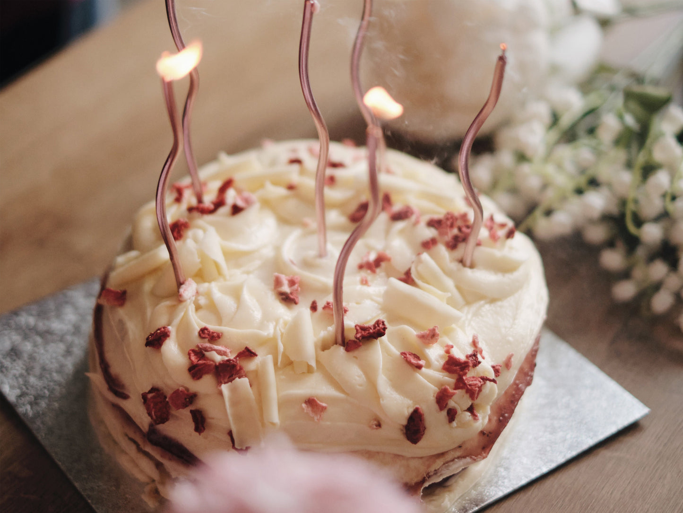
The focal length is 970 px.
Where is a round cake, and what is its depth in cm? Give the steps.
Position in the image: (284, 322)
Opposite edges: (93, 335), (543, 305)
Size in pixels = √((543 - 93)² + (335 - 305)²) = 451 px
Real size ≈ 17.6 cm
Depth = focal length · real size / size in pixels = 970 · 17.6 / 451 = 37.9 cm
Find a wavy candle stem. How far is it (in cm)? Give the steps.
Position in the image: (466, 158)
Opposite edges: (463, 264), (500, 45)
Size in pixels = √((500 - 463)² + (264 - 45)²) = 222 px
Real size ≈ 8.3 cm
Depth = focal length · real size / size in pixels = 970 · 8.3 / 222 = 36.3 cm
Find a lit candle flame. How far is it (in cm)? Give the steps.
Position in the image: (179, 62)
Opposite edges: (159, 74), (201, 48)
Size in pixels = √((201 - 159)² + (74 - 48)²) = 49 px
Real size ≈ 1.8 cm
Depth = focal length · real size / size in pixels = 970 · 1.8 / 49 = 35.6 cm
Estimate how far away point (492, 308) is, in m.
0.386
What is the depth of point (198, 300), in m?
0.378
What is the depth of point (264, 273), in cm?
39.5
